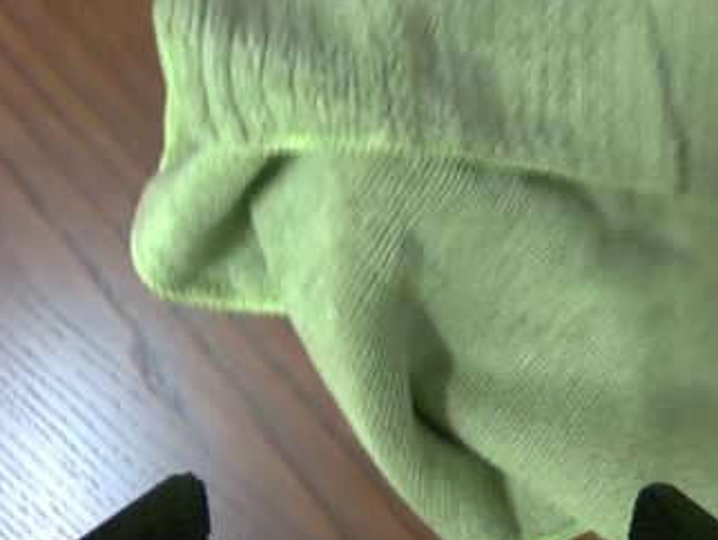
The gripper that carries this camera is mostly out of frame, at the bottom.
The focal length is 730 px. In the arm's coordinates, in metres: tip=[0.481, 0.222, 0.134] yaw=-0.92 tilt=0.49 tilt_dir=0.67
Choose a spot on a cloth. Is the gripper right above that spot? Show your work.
Cloth: at (649, 228)
Where the gripper would land: (422, 406)
Error right in the picture ≈ 0.071 m
Error up in the picture ≈ 0.057 m
Picture right, in the arm's axes = (cos(yaw), sin(yaw)) = (cos(-0.92), sin(-0.92)) = (0.606, -0.796)
Picture up, in the arm's axes = (-sin(yaw), cos(yaw)) = (0.796, 0.606)
Move = error right × picture right + error up × picture up = 0.071 × (0.606, -0.796) + 0.057 × (0.796, 0.606) = (0.088, -0.022) m
Target = tip + move = (0.481, 0.222) + (0.088, -0.022) = (0.569, 0.200) m
Length of the move = √(0.088² + (-0.022)²) = 0.091 m
Lined up (within 0.02 m)? 0.091 ≥ 0.02, so no
